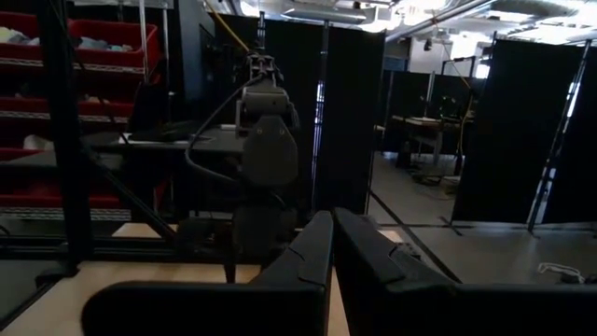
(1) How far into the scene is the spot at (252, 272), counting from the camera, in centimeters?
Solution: Approximately 62.3 centimeters.
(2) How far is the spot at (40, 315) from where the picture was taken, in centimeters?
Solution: Approximately 47.6 centimeters.
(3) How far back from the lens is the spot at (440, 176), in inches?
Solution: Approximately 157.5 inches.
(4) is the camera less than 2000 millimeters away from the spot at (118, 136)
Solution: Yes.
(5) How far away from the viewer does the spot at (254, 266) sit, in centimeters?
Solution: Approximately 64.5 centimeters.
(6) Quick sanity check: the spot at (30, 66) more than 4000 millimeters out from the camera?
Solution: No.
